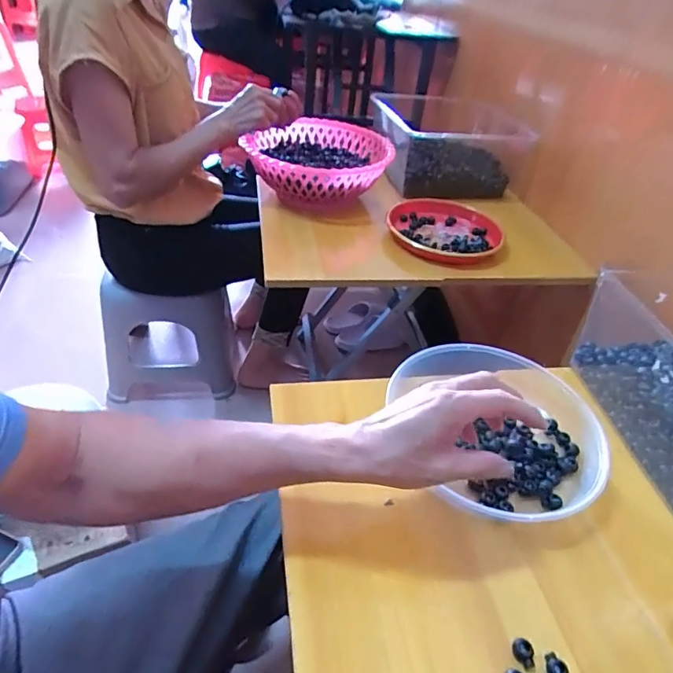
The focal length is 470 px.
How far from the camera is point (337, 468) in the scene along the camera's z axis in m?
0.35

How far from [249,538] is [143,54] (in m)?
0.72

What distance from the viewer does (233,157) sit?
146.9cm

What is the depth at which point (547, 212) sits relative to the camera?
1.39m

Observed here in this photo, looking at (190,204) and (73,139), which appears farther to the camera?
(190,204)

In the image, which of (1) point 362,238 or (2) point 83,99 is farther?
(1) point 362,238

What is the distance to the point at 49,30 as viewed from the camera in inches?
26.93

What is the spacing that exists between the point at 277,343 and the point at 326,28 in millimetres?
1032

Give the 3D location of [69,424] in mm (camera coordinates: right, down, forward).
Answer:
(-200, 66, 354)

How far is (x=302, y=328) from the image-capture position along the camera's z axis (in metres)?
1.41

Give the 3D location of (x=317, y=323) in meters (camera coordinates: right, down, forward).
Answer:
(-0.057, -0.039, 1.404)

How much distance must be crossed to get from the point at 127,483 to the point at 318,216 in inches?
28.21

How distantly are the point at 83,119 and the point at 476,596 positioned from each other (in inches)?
31.87

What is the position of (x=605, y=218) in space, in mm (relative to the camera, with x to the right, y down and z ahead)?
(804, -353, 1413)

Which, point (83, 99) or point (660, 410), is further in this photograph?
point (83, 99)

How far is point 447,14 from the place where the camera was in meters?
1.58

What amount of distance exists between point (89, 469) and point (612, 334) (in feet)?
2.00

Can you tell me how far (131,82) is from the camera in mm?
727

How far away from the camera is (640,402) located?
0.52 metres

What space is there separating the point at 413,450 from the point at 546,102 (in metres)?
2.60

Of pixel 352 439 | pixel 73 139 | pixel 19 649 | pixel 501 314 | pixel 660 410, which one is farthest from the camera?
pixel 501 314

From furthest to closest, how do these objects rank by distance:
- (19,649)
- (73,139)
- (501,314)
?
(501,314)
(73,139)
(19,649)

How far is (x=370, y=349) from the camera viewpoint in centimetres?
139.4
